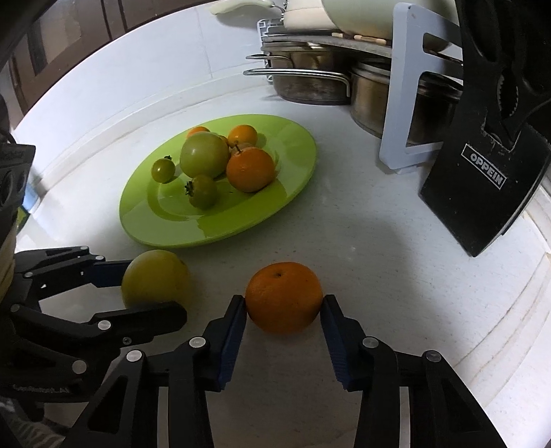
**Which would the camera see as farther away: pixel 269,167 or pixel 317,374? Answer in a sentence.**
Between pixel 269,167 and pixel 317,374, the greater distance from the camera belongs to pixel 269,167.

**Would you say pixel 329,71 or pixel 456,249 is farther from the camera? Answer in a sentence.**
Comparing how far pixel 329,71 and pixel 456,249 are from the camera, the farther is pixel 329,71.

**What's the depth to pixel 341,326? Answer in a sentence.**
The camera sees pixel 341,326 at a depth of 83 millimetres.

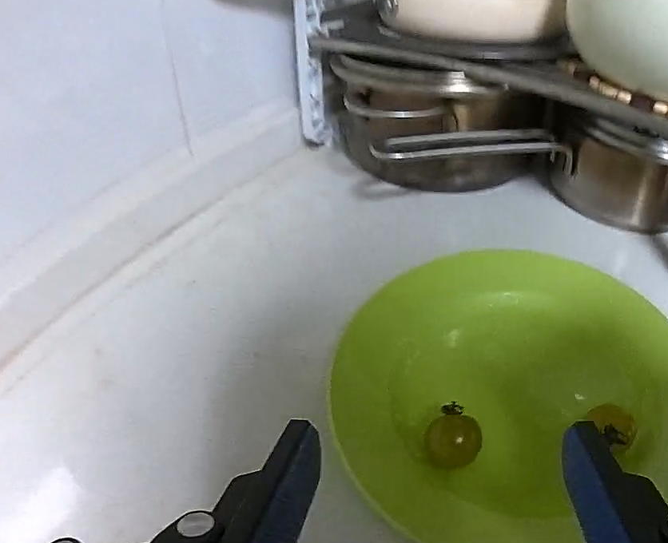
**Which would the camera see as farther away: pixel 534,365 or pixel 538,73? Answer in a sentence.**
Between pixel 534,365 and pixel 538,73, the greater distance from the camera belongs to pixel 538,73.

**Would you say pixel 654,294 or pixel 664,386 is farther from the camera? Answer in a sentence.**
Comparing how far pixel 654,294 and pixel 664,386 are from the camera, the farther is pixel 654,294.

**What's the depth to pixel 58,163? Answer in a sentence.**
The camera sees pixel 58,163 at a depth of 332 millimetres.

